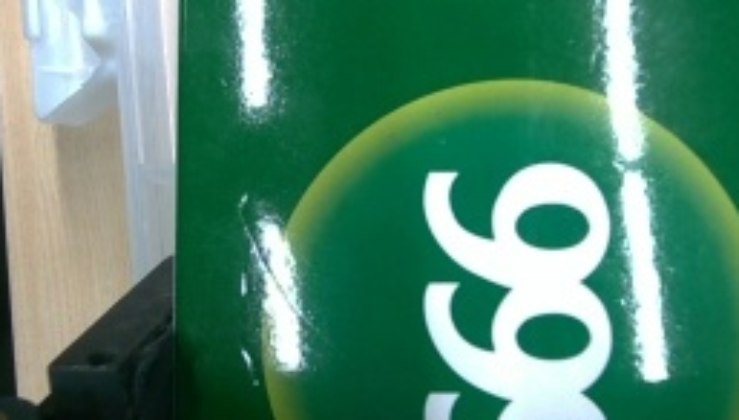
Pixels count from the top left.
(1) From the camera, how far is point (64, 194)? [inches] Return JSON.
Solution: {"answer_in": 9.1}
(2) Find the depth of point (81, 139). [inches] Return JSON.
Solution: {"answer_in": 9.2}
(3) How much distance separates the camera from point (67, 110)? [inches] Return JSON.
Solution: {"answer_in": 7.0}
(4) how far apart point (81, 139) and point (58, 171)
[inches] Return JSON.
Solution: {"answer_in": 0.5}
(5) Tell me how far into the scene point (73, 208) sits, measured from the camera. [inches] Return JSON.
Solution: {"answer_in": 9.0}
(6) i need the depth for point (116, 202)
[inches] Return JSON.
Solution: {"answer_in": 9.1}
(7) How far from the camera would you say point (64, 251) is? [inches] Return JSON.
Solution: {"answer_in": 8.9}
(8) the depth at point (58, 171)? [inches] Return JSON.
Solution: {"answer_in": 9.1}
